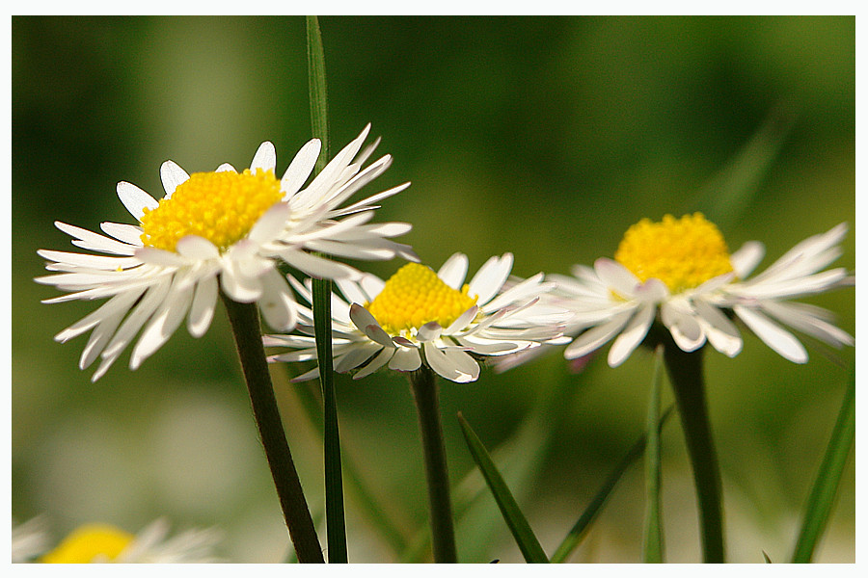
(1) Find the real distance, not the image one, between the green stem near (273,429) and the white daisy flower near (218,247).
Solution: Approximately 12 mm
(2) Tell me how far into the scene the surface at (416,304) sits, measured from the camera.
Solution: Approximately 82 mm
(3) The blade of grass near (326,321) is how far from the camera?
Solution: Approximately 66 mm
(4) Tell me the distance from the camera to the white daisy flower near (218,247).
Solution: Approximately 70 mm
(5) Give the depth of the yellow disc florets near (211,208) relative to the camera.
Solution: Approximately 71 mm
